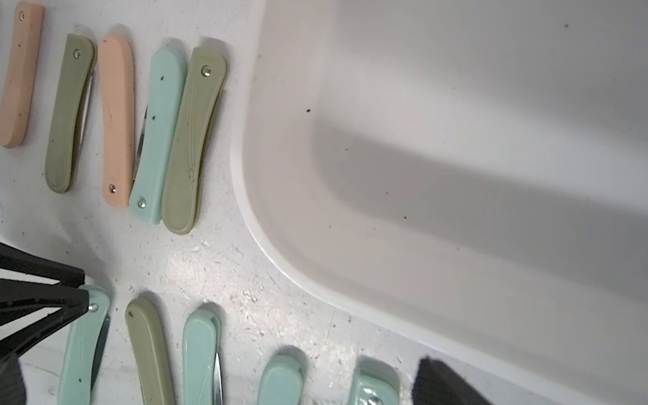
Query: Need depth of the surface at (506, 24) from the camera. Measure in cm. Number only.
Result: 18.6
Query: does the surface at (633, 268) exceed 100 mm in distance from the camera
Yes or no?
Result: yes
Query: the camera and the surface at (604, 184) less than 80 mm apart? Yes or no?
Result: no
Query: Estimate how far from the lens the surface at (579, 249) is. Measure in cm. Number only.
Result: 19.6
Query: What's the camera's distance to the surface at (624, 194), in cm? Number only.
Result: 19.1
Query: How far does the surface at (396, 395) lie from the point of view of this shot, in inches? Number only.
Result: 8.6
